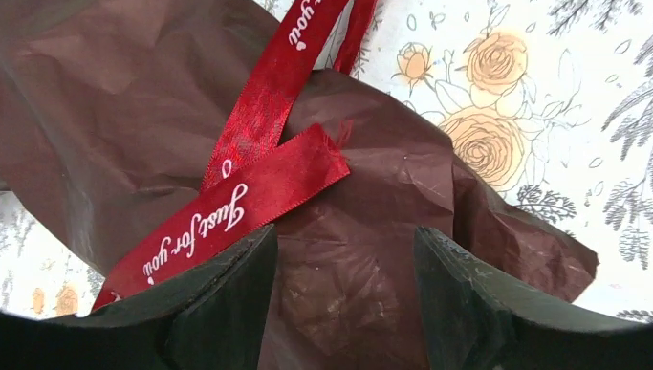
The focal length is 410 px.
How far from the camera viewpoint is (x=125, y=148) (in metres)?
0.19

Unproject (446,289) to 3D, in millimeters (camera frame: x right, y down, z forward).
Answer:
(29, 25, 98)

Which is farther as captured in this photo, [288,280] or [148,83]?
[148,83]

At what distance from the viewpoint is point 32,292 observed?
33.7 centimetres

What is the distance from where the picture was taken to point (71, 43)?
0.704 ft

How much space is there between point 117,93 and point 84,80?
0.059 feet

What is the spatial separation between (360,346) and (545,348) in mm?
113

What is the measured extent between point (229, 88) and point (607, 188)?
0.17 metres

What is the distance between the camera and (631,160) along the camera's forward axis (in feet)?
0.49

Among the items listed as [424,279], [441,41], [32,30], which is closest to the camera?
[424,279]

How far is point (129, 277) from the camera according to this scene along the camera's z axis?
20.0 centimetres

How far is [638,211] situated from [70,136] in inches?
9.71

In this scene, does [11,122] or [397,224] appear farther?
[11,122]

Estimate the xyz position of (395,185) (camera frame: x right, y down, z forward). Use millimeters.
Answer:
(26, 0, 154)

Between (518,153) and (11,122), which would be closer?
(518,153)

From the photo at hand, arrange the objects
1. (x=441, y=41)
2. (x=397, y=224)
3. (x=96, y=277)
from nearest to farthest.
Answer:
(x=397, y=224) → (x=441, y=41) → (x=96, y=277)

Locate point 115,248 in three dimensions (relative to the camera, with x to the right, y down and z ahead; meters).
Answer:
(-0.103, 0.031, 0.205)

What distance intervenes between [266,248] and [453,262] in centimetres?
6.4

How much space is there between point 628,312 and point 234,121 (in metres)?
0.17

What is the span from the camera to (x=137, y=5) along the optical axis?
0.22 meters

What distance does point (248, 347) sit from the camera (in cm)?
11.5

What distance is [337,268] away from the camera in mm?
160

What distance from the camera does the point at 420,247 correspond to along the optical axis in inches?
5.21
